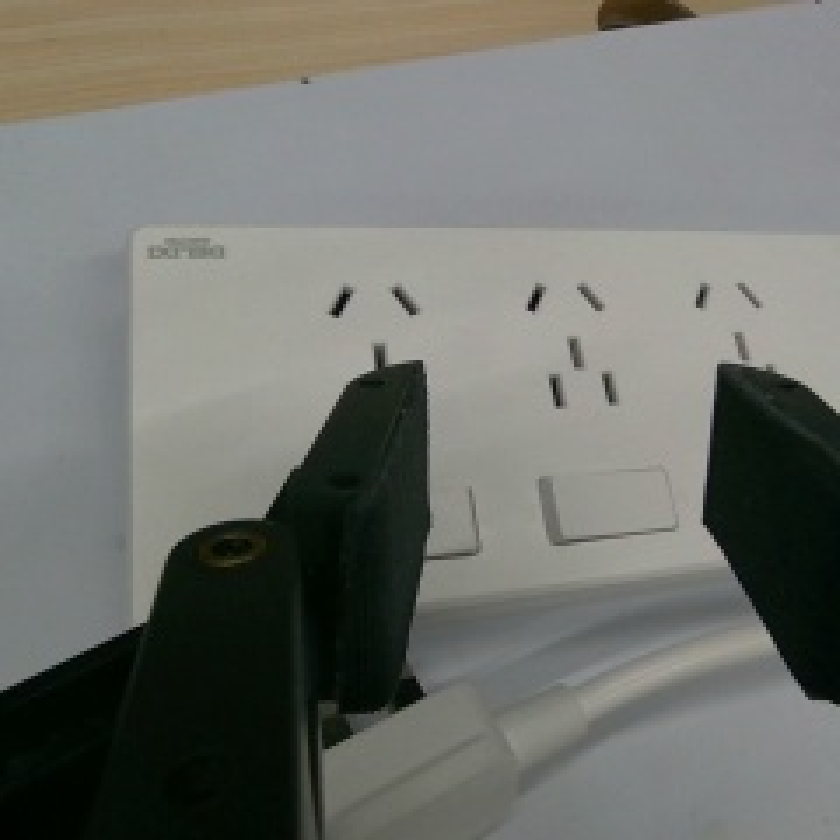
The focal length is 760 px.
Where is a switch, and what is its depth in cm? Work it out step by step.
Location: (603, 505)
Edge pixels: (604, 473), (612, 536)
Size in pixels = sqrt((612 - 604)^2 + (536 - 473)^2) = 64 px
Actual size ≈ 1.3 cm
Depth = focal length * actual size / size in pixels = 760 * 1.3 / 64 = 15.4 cm
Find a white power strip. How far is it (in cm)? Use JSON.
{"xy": [572, 327], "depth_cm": 17.5}
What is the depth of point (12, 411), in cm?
15.9
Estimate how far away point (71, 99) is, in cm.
21.4
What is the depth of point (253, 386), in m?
0.150
